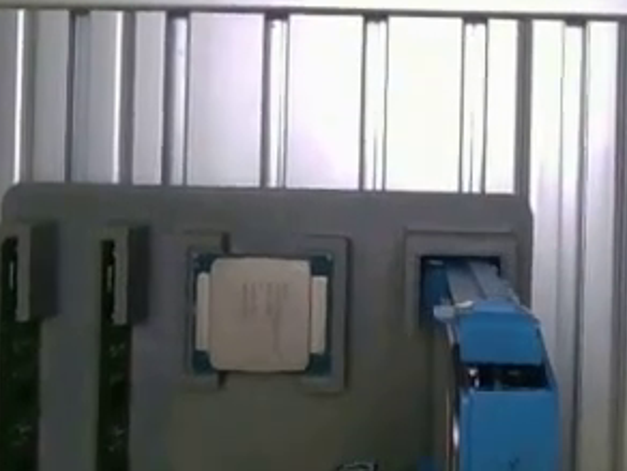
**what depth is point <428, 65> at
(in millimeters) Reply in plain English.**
Point <428, 65> lies at roughly 328 mm from the camera.

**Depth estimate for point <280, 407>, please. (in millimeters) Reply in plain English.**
The depth of point <280, 407> is 340 mm.

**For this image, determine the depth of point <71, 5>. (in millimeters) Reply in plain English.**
Point <71, 5> has a depth from the camera of 347 mm.

